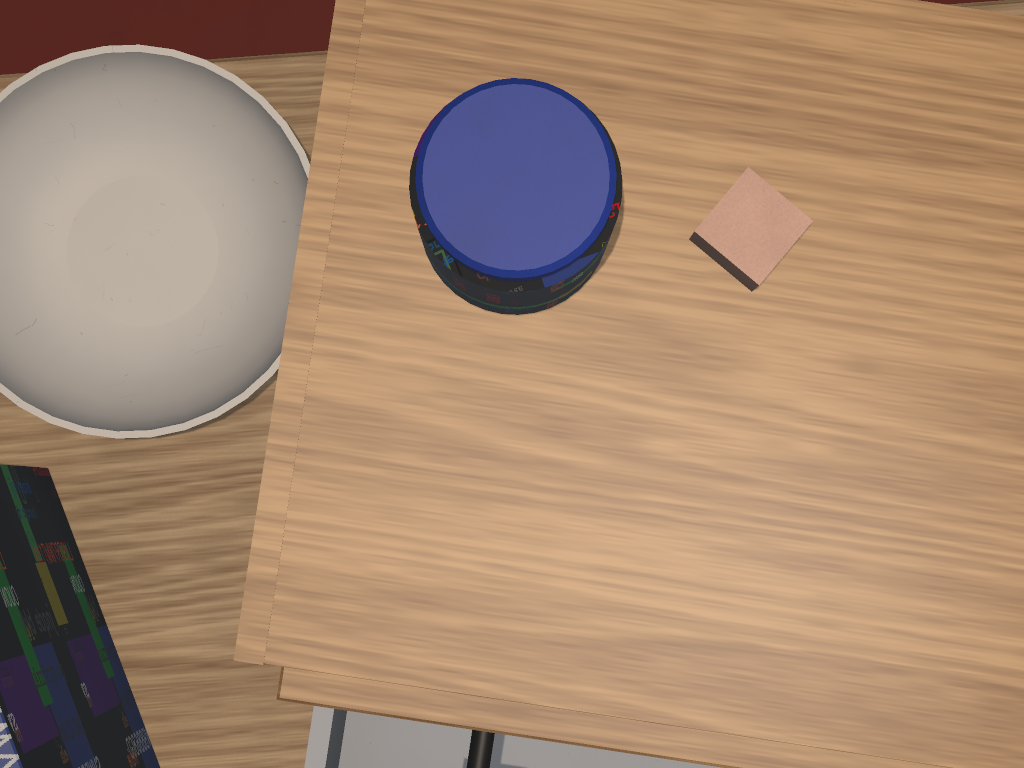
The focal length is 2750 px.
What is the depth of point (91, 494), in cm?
119.6
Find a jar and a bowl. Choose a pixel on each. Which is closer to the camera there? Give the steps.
Jar: pixel (515, 195), depth ≈ 76.6 cm
Bowl: pixel (142, 240), depth ≈ 119.6 cm
Depths: 76.6 < 119.6
Answer: jar
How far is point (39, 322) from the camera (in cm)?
118.9
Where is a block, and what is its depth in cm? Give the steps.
Location: (750, 229)
Opposite edges: (720, 265), (780, 194)
Size in pixels = √((780 - 720)² + (265 - 194)²) = 93 px
Real size ≈ 2.9 cm
Distance from the camera = focal length × real size / size in pixels = 2750 × 2.9 / 93 = 85.8 cm
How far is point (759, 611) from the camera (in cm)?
88.3
